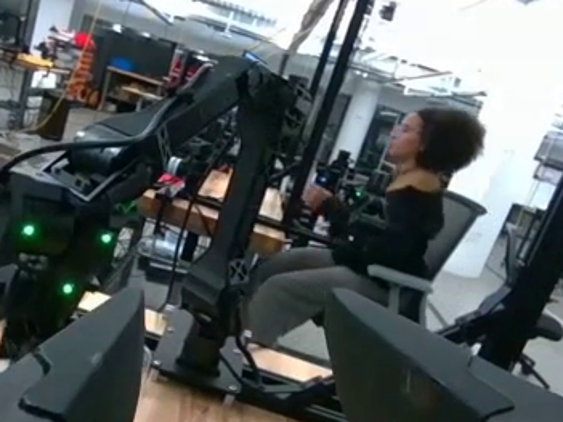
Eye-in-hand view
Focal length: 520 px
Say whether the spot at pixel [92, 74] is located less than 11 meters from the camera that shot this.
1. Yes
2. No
1
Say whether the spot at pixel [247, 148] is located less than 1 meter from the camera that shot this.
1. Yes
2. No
1
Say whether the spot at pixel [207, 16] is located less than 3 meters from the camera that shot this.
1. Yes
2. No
2
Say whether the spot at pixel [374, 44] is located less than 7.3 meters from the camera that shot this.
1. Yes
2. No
1
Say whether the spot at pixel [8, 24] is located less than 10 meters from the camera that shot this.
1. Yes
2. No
1
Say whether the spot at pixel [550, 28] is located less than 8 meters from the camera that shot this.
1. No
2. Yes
2
